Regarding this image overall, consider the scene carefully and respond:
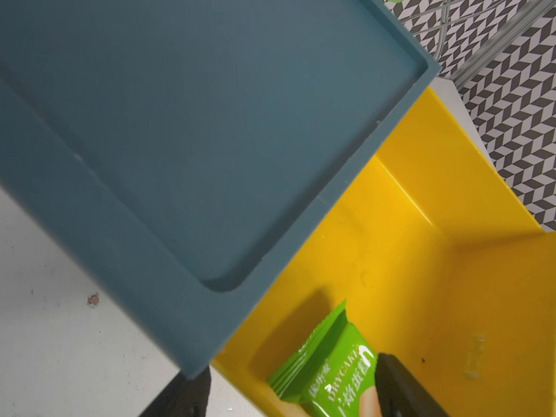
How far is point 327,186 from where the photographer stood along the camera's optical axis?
0.101m

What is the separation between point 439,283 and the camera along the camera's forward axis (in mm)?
214

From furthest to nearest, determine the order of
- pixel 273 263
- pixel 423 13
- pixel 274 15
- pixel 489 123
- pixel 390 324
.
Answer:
pixel 489 123 → pixel 423 13 → pixel 390 324 → pixel 274 15 → pixel 273 263

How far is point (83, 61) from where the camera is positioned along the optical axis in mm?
82

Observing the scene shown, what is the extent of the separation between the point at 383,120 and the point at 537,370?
15.2 centimetres

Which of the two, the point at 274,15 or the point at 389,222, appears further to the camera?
the point at 389,222

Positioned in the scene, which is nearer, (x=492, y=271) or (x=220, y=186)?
(x=220, y=186)

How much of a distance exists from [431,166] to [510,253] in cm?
8.6

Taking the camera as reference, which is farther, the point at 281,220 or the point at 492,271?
the point at 492,271

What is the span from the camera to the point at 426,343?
192mm

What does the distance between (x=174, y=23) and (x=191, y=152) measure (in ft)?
0.177

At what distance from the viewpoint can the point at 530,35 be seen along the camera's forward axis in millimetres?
602

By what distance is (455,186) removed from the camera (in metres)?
0.197

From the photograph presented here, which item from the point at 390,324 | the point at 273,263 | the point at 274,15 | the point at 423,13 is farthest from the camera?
the point at 423,13

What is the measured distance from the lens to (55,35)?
3.17 inches

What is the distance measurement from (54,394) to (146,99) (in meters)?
0.246

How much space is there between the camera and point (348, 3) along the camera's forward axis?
15.3 cm

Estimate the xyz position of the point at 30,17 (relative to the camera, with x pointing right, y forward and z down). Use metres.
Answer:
(-0.078, 0.080, -0.056)

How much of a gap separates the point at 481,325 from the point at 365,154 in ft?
0.499

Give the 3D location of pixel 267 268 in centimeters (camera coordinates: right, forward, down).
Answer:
(-0.3, 8.1, 1.8)

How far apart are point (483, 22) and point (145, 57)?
78.9 centimetres

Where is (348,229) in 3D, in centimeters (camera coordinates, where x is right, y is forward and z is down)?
(5.5, 19.5, 1.5)

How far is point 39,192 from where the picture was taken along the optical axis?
63 millimetres
